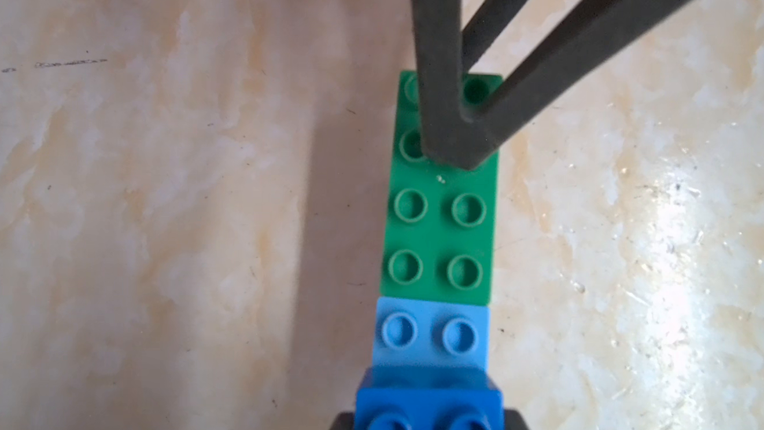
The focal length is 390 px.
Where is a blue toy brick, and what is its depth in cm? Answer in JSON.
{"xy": [428, 333], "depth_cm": 10.1}
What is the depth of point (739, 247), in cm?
17.9
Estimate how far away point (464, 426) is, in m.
0.079
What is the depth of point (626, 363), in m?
0.174
